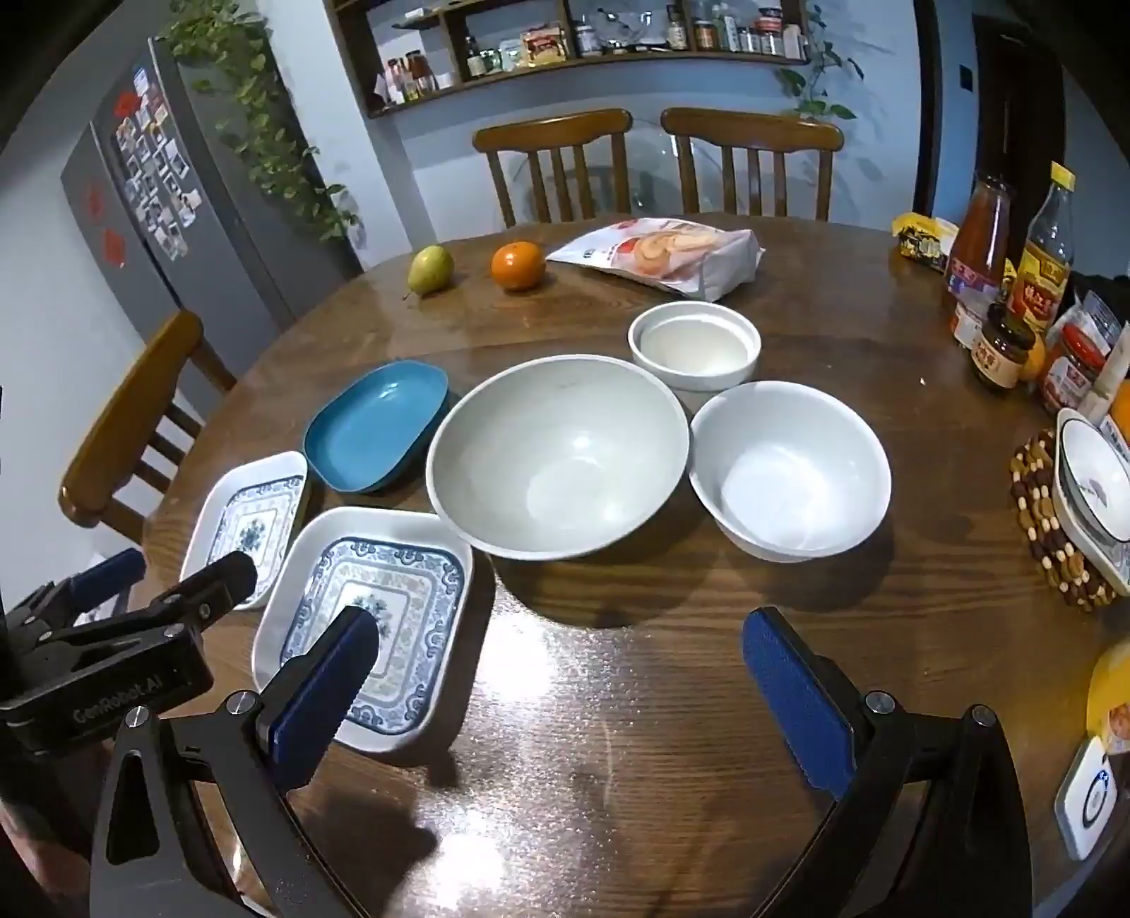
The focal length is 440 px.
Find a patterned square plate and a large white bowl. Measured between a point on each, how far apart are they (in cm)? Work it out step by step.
Patterned square plate: at (397, 565), depth ≈ 26.6 cm
Large white bowl: at (555, 457), depth ≈ 28.6 cm
Difference in the image plane ≈ 12.4 cm
Depth difference = 28.6 - 26.6 = 2.0 cm
Total distance = √(difference in the image plane² + depth difference²) = √(12.4² + 2.0²) = 12.6 cm
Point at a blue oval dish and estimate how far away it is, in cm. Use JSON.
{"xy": [378, 425], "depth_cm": 35.7}
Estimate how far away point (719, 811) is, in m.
0.151
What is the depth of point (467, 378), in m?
0.377
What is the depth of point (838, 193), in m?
0.987
